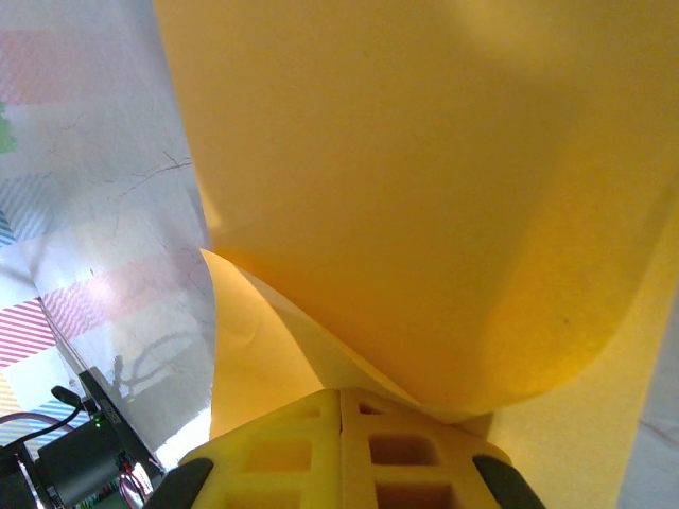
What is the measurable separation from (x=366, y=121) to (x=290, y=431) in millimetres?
53

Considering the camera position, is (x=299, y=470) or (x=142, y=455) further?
(x=142, y=455)

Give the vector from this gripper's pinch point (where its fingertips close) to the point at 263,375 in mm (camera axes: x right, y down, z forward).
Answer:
(-21, -3, 20)

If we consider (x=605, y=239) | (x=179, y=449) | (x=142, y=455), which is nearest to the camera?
(x=605, y=239)

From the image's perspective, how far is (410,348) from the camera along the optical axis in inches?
2.83

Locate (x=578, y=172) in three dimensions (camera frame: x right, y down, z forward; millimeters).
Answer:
(26, -9, 44)

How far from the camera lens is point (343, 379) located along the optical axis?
0.290ft

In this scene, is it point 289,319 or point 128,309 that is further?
point 128,309

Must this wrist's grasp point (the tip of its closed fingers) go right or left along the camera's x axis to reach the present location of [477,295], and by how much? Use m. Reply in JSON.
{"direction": "right", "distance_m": 0.019}

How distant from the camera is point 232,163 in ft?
0.305

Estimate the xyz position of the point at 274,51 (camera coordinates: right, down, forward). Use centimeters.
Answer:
(-1.0, -3.5, 7.1)

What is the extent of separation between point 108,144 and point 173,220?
4.5 cm

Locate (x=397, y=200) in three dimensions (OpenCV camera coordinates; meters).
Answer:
(0.009, -0.008, 0.063)

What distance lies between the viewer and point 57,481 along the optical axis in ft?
1.184

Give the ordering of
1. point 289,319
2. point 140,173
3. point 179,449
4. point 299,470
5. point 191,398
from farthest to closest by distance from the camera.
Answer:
point 179,449 → point 191,398 → point 140,173 → point 289,319 → point 299,470

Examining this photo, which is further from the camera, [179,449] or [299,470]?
[179,449]

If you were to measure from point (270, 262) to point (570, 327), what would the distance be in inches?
2.46

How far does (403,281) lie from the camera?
68 millimetres

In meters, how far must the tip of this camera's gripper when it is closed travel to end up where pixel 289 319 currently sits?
0.024

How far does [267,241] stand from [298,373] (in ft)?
0.111

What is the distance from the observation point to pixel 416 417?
75 mm

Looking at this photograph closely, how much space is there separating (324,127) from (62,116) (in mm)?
163

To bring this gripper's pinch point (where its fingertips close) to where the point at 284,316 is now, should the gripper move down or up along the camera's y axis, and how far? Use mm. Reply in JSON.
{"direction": "up", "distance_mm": 21}

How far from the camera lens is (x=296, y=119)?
0.073 meters

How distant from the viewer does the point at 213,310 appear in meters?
0.131

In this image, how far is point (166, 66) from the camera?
0.099 meters
